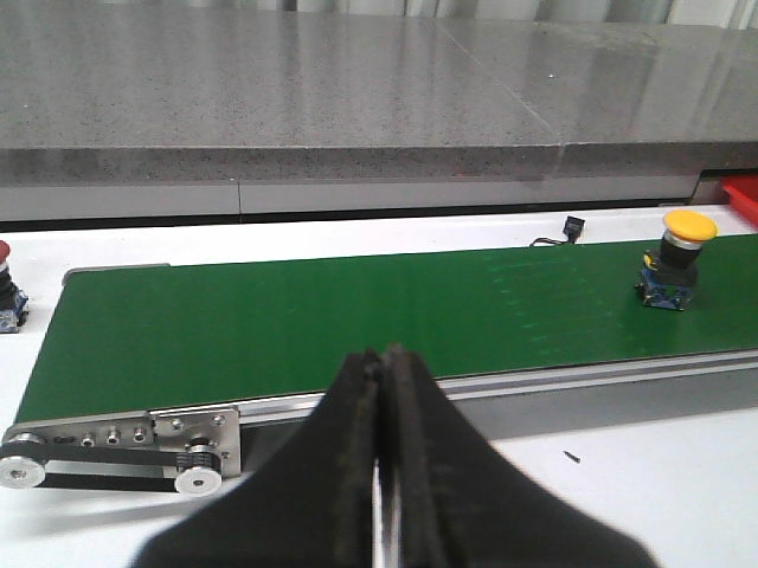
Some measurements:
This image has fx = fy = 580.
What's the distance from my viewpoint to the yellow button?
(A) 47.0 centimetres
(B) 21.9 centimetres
A

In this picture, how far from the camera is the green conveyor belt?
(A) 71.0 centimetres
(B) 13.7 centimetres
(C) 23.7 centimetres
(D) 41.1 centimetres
D

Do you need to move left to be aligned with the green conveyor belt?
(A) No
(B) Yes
B

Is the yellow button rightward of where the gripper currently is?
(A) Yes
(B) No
A

